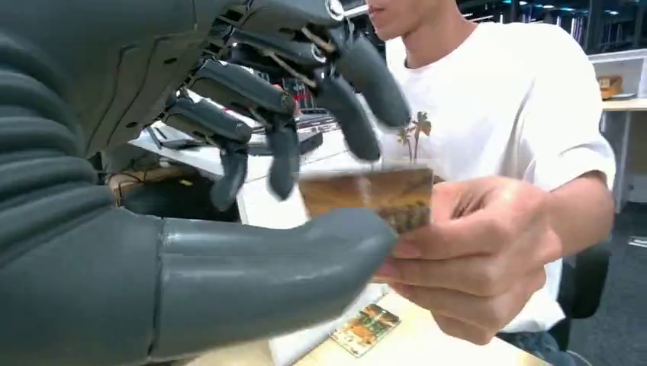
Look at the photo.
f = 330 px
1. How far apart are the spot at pixel [514, 88] and the spot at pixel [495, 85] in real space, point to point?
(A) 2.6 cm
(B) 1.3 cm
(A)
2. Give me the depth of the spot at pixel [514, 88].
(A) 47.1 cm
(B) 75.7 cm
(C) 29.3 cm
(A)
3. How far does the camera sit from the spot at pixel [495, 85]?
(A) 48.4 cm
(B) 103.9 cm
(A)
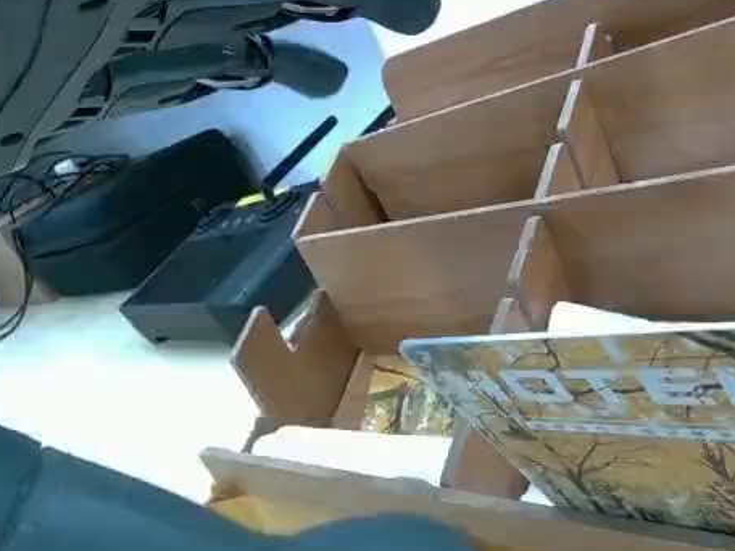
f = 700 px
4. How far apart are the spot at pixel [539, 372] and the spot at pixel [634, 319] in real space, point to point?
(A) 15.7 cm
(B) 8.6 cm
(B)
5. Give me the depth of the spot at pixel [539, 372].
(A) 5.2 cm
(B) 9.2 cm
(C) 16.5 cm
(D) 2.9 cm
(B)
6. How far does the camera sit from the spot at pixel [621, 413]?
(A) 4.9 cm
(B) 2.7 cm
(C) 1.4 cm
(D) 9.2 cm
(D)
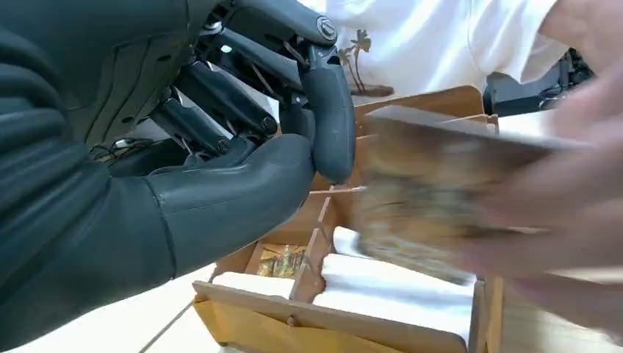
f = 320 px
7. How far apart are the spot at pixel [422, 107] and the spot at pixel [556, 323] in real space, point to point?
(A) 16.8 cm
(B) 29.4 cm
(A)
8. Give me the depth of the spot at pixel [556, 323].
(A) 12.0 cm
(B) 7.3 cm
(C) 4.4 cm
(D) 19.8 cm
(D)
9. How far does the camera sit from the spot at pixel [422, 107]?
(A) 24.0 cm
(B) 7.2 cm
(C) 13.1 cm
(D) 3.9 cm
(A)
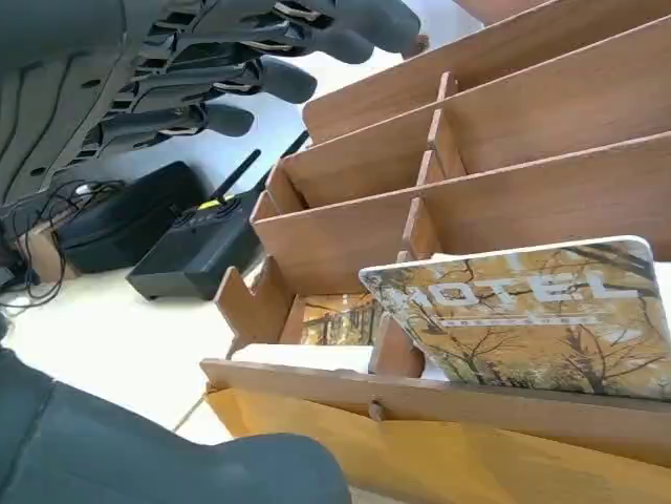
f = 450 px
10. How far apart are the spot at pixel [624, 449] and the spot at pixel [566, 339] in real space, point to point?
(A) 1.8 cm
(B) 3.8 cm
(C) 0.8 cm
(B)
11. Give me the depth of the spot at pixel [566, 339].
(A) 9.8 cm
(B) 17.2 cm
(A)
12. How far does the camera sit from the spot at pixel [562, 485]?
(A) 21.2 cm
(B) 12.9 cm
(B)
